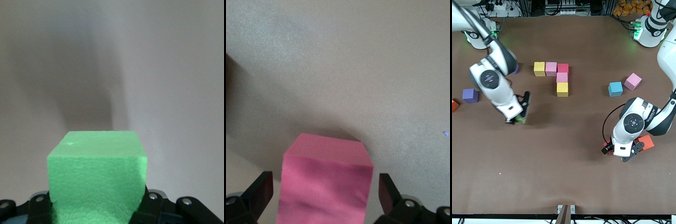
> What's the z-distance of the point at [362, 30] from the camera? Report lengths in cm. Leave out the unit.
16.6
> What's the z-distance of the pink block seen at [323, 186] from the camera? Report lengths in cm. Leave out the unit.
11.8
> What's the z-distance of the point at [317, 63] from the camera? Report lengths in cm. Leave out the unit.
16.8
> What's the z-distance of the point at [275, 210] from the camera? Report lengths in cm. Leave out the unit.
18.4
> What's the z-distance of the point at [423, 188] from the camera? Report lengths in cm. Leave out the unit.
18.4
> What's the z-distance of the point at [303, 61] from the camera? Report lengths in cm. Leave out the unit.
16.8
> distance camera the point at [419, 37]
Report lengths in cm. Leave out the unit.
16.7
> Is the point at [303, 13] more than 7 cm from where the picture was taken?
Yes.
